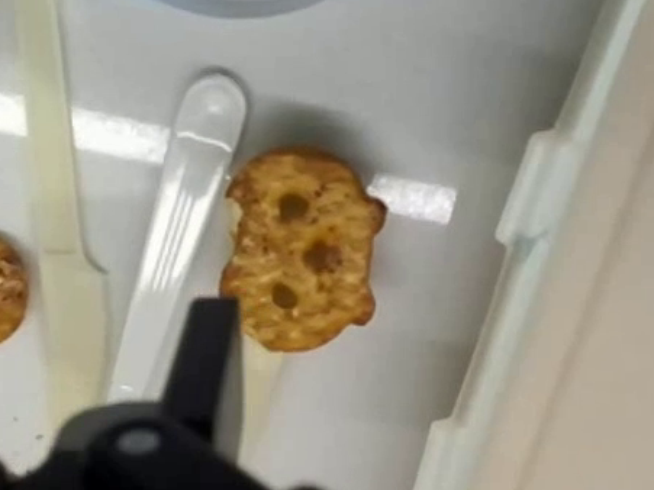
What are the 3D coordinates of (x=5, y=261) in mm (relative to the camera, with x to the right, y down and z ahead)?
(-86, 4, 284)

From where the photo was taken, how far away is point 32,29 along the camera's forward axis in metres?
0.262

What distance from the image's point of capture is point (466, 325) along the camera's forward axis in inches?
12.12

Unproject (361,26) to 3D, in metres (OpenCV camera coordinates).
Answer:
(0.009, -0.055, 0.267)

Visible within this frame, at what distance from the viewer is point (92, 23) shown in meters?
0.262

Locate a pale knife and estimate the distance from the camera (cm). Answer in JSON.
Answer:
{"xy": [47, 129], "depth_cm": 27.3}

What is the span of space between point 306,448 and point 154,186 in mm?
96

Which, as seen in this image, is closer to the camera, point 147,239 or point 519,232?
point 519,232

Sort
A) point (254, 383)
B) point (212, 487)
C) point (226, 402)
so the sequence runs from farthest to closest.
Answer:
point (254, 383), point (226, 402), point (212, 487)

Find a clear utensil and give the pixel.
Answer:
[179, 232]

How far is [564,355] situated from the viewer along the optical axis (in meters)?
0.312

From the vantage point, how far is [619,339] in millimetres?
311

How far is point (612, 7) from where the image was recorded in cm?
24.1

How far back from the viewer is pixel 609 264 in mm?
300

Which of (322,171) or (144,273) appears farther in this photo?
(144,273)

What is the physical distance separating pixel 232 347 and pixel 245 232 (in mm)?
135

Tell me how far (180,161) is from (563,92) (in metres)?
0.102

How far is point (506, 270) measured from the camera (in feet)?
0.892

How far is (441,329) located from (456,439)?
0.033 metres
